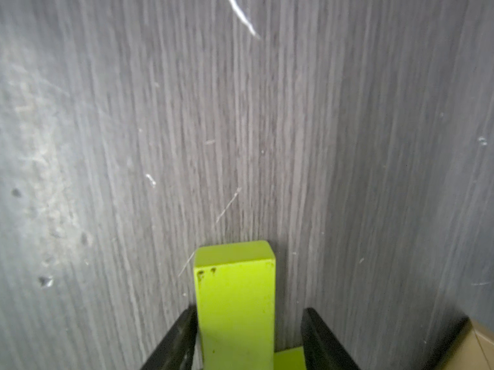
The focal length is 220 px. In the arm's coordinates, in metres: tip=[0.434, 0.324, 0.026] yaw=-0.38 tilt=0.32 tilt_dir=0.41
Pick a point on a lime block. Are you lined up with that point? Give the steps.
Lime block: at (236, 295)
Spot straight below the gripper: (255, 318)
Offset right in the image ≈ -0.010 m
Offset up in the image ≈ 0.022 m
Image right, in the arm's axes = (cos(yaw), sin(yaw)) = (cos(-0.38), sin(-0.38)) = (0.929, -0.371)
Image up, in the arm's axes = (-sin(yaw), cos(yaw)) = (0.371, 0.929)
Move = offset right * image right + offset up * image up = -0.010 * (0.929, -0.371) + 0.022 * (0.371, 0.929) = (-0.001, 0.024) m
New position = tip + move = (0.434, 0.324) + (-0.001, 0.024) = (0.433, 0.348) m
Distance to move = sqrt((-0.001)^2 + 0.024^2) = 0.024 m
Lined up (within 0.02 m)? 0.024 >= 0.02, so no
